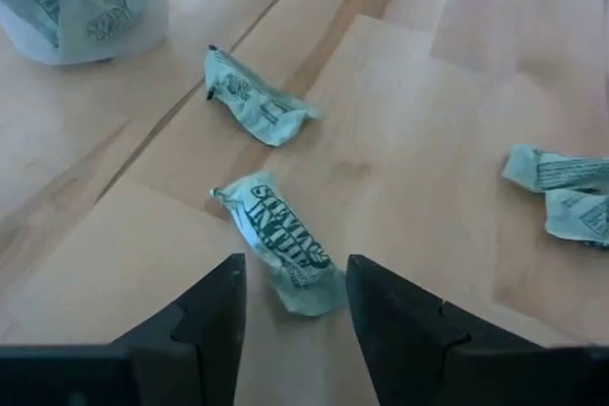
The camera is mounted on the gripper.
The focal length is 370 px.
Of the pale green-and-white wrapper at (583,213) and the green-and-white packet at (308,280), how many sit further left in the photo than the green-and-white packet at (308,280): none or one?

none

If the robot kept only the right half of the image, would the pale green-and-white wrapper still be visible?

yes

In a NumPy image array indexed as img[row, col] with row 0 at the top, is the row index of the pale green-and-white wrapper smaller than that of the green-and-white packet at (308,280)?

yes

